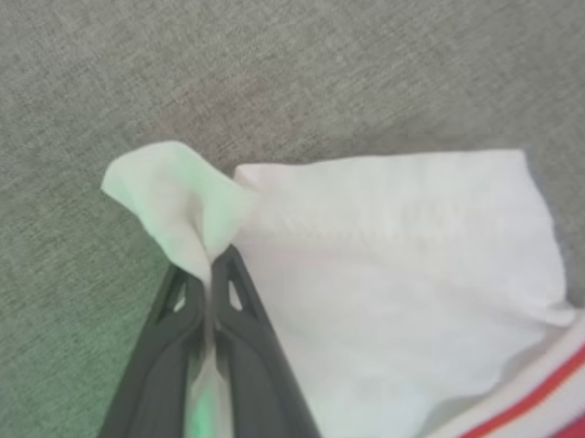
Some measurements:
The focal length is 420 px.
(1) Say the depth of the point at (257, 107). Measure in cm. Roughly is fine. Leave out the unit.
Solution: 10
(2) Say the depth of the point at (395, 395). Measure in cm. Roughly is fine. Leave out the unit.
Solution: 11
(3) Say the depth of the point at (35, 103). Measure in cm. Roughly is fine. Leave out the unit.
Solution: 9
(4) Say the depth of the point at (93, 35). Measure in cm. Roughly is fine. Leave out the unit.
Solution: 9
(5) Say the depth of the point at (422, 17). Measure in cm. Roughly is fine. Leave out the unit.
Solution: 10
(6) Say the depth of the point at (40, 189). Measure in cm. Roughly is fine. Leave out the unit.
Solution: 9
